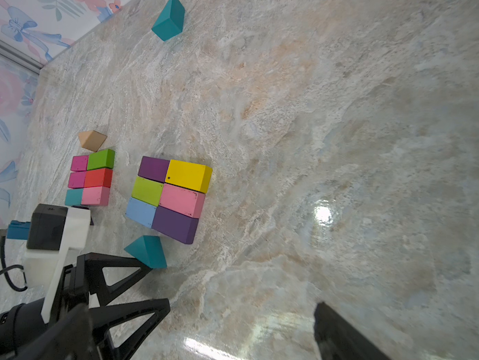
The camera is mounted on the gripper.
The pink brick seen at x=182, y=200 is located 0.20 m from the end effector's fingertips.
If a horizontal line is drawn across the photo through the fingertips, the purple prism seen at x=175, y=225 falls above it.
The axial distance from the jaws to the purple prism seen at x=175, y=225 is 0.17 m.
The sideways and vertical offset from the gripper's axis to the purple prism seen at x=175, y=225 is 0.04 m left and 0.08 m down.
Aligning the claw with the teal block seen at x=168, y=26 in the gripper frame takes 0.06 m left and 0.13 m up.
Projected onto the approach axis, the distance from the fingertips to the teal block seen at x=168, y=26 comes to 0.37 m.
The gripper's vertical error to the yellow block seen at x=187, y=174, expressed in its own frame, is 0.03 m down.
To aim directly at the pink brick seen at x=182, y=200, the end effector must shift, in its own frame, down.
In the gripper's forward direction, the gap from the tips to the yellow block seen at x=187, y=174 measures 0.20 m.
